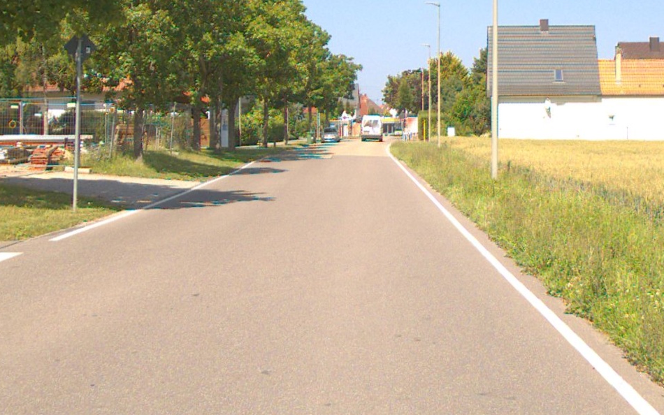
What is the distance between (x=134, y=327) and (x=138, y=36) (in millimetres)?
25742

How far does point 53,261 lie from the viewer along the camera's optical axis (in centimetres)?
1305

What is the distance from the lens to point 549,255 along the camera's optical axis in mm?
12252

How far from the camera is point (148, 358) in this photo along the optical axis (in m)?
7.65

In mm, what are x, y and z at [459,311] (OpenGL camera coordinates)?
(1090, -843, -9648)

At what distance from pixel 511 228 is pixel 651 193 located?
2.21m

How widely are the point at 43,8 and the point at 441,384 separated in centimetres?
1383

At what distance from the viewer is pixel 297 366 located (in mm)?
7414

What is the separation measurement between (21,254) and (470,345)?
288 inches

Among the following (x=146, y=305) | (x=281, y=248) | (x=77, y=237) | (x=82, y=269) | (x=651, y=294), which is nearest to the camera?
(x=651, y=294)

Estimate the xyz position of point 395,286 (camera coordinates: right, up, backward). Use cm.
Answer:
(62, -74, -1116)

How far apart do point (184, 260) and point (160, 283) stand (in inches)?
73.9

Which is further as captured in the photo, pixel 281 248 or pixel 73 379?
pixel 281 248

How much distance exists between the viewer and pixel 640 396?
662 centimetres

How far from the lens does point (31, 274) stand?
11916mm

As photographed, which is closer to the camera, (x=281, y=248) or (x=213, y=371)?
(x=213, y=371)

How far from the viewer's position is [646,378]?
7130mm

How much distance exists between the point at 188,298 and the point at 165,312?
0.79 meters

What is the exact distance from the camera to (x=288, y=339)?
27.6ft

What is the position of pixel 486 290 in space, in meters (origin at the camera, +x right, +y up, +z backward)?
(1.49, -0.76, -10.87)

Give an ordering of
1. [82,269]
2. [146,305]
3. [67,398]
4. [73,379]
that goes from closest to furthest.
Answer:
[67,398]
[73,379]
[146,305]
[82,269]

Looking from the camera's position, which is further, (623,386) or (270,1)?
(270,1)

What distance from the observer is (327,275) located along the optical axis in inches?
472
